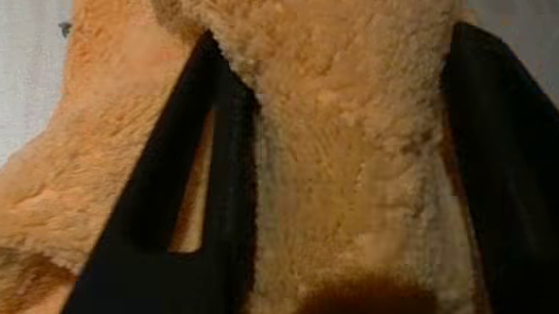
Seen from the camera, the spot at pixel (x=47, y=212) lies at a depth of 0.112m.
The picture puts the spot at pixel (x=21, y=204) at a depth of 0.114m.
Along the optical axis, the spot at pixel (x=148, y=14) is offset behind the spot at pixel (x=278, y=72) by 0.035m.
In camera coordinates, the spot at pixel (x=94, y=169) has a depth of 0.116m.
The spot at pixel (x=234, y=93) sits 0.107m from the camera.
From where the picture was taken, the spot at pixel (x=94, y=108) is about 0.125m away.
